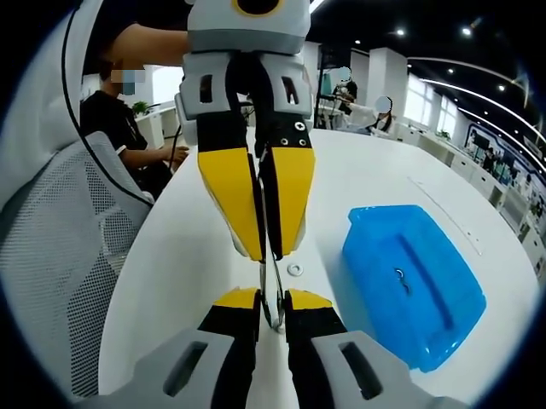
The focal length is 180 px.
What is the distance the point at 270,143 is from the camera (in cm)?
7.6

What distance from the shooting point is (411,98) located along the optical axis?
2996 mm

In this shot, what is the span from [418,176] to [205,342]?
0.585m

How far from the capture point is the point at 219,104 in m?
0.073

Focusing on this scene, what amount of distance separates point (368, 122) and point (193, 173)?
7.516 feet

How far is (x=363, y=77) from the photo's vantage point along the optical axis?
329.3 cm

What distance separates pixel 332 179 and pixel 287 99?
0.266m

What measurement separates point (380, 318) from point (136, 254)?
263 millimetres

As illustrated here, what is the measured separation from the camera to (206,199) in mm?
260

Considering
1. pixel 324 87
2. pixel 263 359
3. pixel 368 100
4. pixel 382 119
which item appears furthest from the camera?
pixel 368 100

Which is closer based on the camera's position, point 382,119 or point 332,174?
point 332,174

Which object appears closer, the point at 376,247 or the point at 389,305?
the point at 389,305

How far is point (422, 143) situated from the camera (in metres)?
2.070

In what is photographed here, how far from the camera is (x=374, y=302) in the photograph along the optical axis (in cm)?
12.4

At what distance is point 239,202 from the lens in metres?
0.067

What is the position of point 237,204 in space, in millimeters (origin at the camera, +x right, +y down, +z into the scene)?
(-14, -1, 67)

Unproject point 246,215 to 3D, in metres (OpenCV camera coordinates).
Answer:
(-0.011, 0.002, 0.068)

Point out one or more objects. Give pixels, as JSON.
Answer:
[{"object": "tweezers", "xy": [269, 276]}]
